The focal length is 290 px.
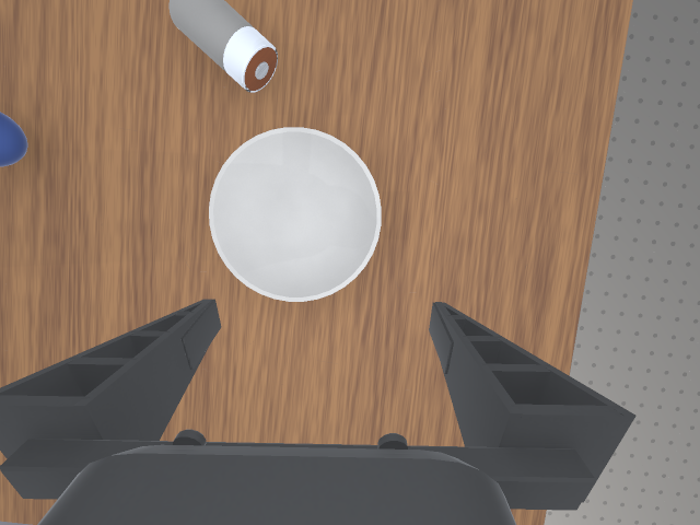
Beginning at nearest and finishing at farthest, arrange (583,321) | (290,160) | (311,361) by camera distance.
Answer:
(290,160) → (311,361) → (583,321)

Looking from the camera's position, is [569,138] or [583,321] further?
[583,321]

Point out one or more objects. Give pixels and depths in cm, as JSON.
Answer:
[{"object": "bowl", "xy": [294, 214], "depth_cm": 21.4}, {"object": "battery", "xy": [226, 41], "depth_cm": 17.8}]

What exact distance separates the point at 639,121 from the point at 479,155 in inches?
41.90

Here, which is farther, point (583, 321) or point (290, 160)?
point (583, 321)

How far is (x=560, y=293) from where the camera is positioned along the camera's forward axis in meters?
0.220

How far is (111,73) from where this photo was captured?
0.694 ft

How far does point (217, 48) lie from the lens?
0.182 m

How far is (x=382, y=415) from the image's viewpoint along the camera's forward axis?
0.756 feet

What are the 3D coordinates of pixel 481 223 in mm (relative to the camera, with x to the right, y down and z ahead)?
(98, -29, 217)

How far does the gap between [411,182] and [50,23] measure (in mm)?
284

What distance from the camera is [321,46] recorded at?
208 mm

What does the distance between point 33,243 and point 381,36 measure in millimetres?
303

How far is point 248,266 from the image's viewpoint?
0.204 metres

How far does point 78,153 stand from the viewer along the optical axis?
0.711ft

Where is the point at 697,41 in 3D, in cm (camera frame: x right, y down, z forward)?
(101.0, -64.4, 84.5)

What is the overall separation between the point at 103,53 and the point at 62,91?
1.63 inches

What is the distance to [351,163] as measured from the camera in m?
0.193
